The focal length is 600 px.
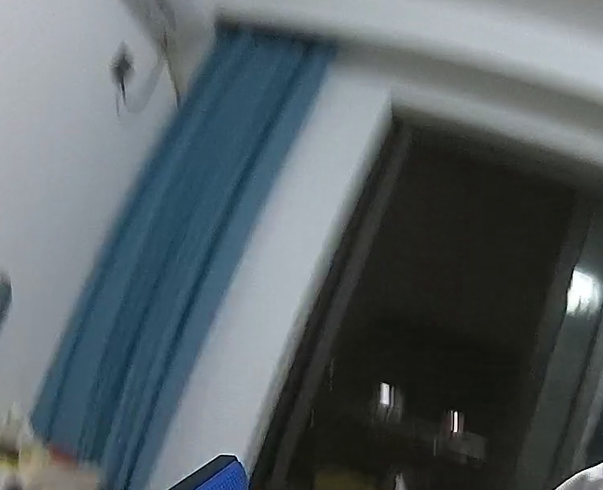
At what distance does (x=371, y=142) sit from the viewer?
2030 millimetres

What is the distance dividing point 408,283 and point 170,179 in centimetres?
86.7

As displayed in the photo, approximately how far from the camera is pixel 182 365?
1.860 metres

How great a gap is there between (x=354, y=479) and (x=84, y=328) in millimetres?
996

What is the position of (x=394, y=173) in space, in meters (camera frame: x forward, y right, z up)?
(2.071, 0.316, 0.251)

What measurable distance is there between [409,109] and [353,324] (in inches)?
30.08

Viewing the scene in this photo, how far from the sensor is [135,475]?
1.773 metres

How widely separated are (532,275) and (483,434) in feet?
1.773

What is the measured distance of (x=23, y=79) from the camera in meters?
1.529

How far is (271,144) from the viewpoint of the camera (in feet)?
6.691

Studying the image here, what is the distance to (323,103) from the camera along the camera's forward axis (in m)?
2.119

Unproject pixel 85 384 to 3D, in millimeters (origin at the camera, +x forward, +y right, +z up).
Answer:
(1810, -704, -417)

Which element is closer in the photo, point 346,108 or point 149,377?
point 149,377

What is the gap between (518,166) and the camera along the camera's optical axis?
6.513 ft

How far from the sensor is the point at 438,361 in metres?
1.842

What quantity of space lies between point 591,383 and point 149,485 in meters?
1.454

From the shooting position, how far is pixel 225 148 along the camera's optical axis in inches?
79.78

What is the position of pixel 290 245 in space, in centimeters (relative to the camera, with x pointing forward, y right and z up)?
(197.4, -3.6, -0.1)

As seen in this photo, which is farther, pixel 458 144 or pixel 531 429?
pixel 458 144

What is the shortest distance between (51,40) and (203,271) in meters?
0.877
